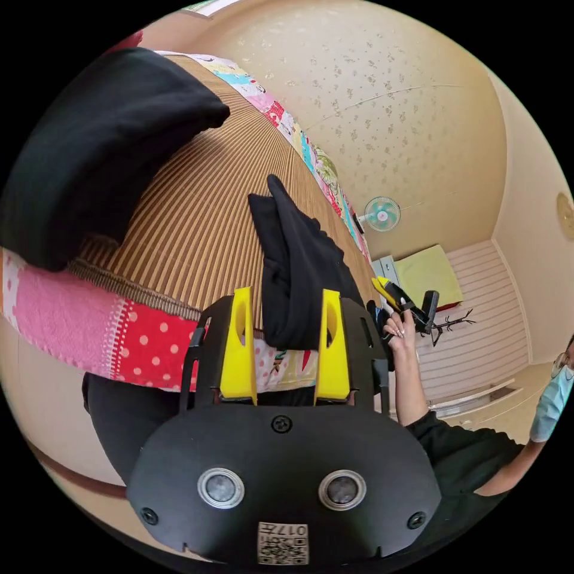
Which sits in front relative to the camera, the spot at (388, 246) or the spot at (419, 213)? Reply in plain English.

When the spot at (388, 246) and the spot at (419, 213) are compared by distance to the camera, the closer is the spot at (419, 213).

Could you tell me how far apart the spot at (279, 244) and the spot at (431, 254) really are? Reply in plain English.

The spot at (431, 254) lies at a distance from the spot at (279, 244) of about 3.61 metres.

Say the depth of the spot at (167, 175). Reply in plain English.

The scene depth at the spot at (167, 175) is 0.19 metres.

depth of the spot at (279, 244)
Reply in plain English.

The estimated depth of the spot at (279, 244) from the camera is 0.36 metres.

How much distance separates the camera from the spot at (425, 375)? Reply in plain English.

The spot at (425, 375) lies at roughly 2.26 metres from the camera.

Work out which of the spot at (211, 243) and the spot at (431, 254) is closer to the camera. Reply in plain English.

The spot at (211, 243) and the spot at (431, 254) differ in depth, and the closer of them is the spot at (211, 243).

